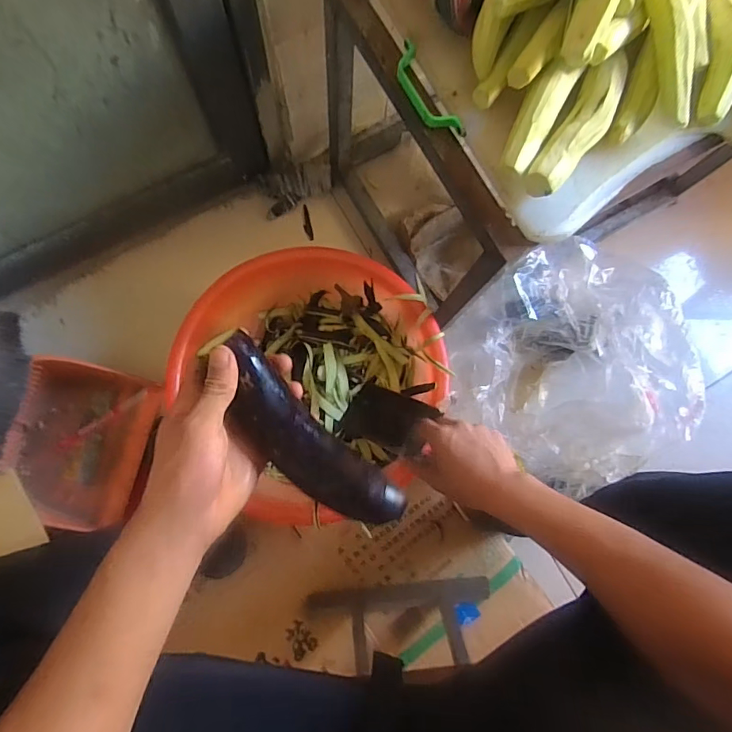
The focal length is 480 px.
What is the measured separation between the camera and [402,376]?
0.847 meters

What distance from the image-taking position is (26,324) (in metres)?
0.878

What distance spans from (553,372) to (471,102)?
48.6 cm

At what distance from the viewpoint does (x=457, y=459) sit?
524mm

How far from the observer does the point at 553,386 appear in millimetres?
840

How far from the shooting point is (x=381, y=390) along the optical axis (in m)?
0.810

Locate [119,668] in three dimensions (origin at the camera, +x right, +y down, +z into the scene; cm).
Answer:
(-15.7, 19.3, 30.4)

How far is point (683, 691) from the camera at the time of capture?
35.3 cm

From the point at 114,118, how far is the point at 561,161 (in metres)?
0.582

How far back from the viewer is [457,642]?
0.740m

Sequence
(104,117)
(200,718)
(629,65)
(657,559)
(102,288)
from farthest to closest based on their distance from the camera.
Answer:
(102,288) > (104,117) > (629,65) > (200,718) > (657,559)

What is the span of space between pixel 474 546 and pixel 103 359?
2.511 feet

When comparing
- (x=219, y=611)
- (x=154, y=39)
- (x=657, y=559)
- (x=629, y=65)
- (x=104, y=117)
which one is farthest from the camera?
(x=219, y=611)

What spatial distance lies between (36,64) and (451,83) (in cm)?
46.1

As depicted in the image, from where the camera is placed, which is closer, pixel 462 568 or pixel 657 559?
pixel 657 559

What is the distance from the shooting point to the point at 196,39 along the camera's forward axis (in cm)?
62.6

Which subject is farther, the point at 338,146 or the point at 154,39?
the point at 338,146

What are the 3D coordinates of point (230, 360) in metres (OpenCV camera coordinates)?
(-0.099, -0.004, 0.347)

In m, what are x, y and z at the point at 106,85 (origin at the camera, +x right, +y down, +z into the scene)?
(-0.325, -0.350, 0.602)

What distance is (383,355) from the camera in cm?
83.7

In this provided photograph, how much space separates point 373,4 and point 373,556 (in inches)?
31.92

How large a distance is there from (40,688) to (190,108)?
712 millimetres
